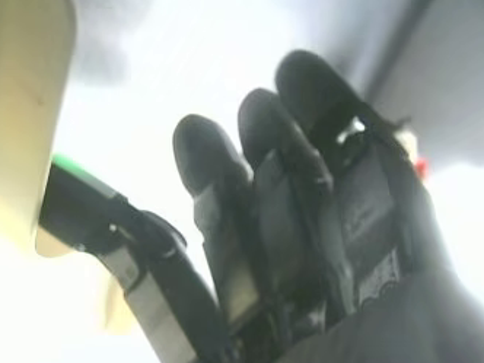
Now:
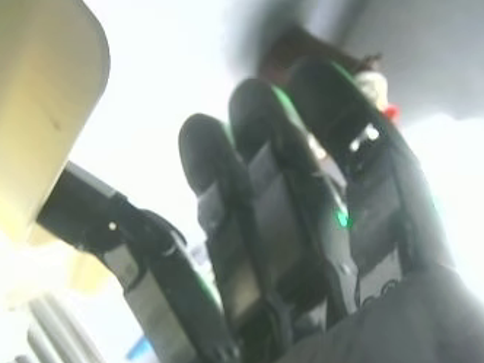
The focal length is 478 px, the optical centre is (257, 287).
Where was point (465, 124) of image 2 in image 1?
[483, 172]
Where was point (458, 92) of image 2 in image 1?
[475, 145]
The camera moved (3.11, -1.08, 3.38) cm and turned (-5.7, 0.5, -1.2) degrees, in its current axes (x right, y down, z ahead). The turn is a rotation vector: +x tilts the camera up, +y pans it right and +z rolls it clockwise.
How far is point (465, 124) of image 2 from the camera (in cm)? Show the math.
In image 1: (483, 172)
Lens distortion: small
Without the rotation = (483, 172) rotated by (5.7, -0.5, 1.2) degrees = (487, 126)
Shift in x = 487 - 465 = 22 px
Pixels from centre = 487 - 257 = 230 px
Depth = (focal length * move right - pixels from centre * move ahead) / shift = (478 * 3.11 - 230 * 3.38) / 22 = (1486.58 - 777.4) / 22 = 709.18 / 22 = 32.2 cm
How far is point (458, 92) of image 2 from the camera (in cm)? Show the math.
In image 1: (475, 145)
Lens distortion: small
Without the rotation = (475, 145) rotated by (5.7, -0.5, 1.2) degrees = (481, 97)
Shift in x = 481 - 458 = 23 px
Pixels from centre = 481 - 257 = 224 px
Depth = (focal length * move right - pixels from centre * move ahead) / shift = (478 * 3.11 - 224 * 3.38) / 23 = (1486.58 - 757.12) / 23 = 729.46 / 23 = 31.7 cm
